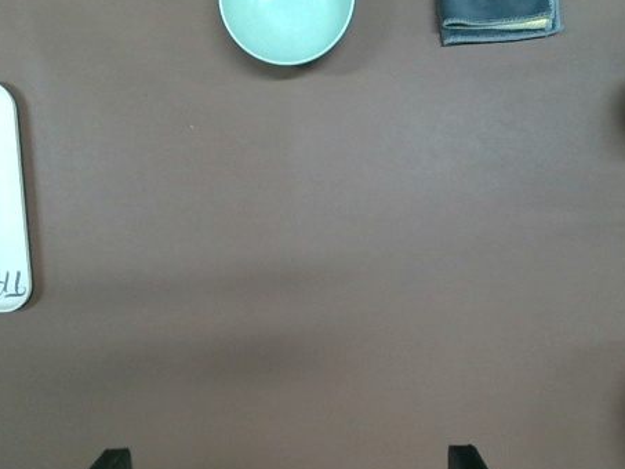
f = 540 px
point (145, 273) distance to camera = 62.2cm
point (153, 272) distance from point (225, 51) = 26.0cm
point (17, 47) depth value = 61.7cm
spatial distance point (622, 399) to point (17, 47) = 79.0cm
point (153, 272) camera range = 62.1cm
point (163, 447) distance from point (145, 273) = 21.2cm
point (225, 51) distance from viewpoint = 59.5cm
